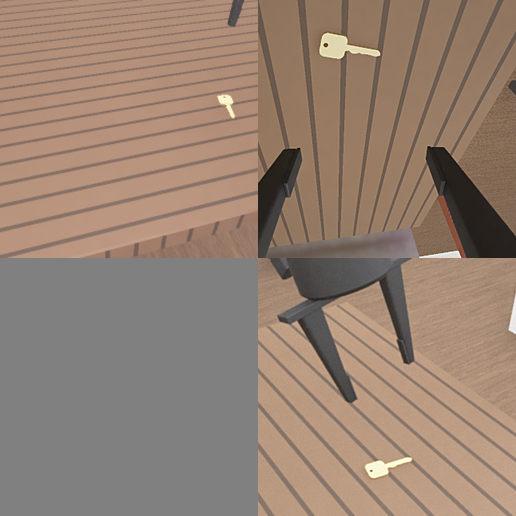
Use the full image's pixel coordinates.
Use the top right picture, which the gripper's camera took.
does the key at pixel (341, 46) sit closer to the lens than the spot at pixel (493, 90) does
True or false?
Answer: true
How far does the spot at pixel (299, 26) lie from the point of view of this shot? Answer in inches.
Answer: 6.9 inches
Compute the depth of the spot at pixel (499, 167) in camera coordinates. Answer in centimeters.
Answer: 254.1 centimeters
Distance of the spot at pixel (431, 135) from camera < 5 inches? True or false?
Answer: false
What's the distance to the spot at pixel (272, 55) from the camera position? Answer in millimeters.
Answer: 187 millimeters
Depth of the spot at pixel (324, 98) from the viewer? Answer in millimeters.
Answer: 230 millimeters
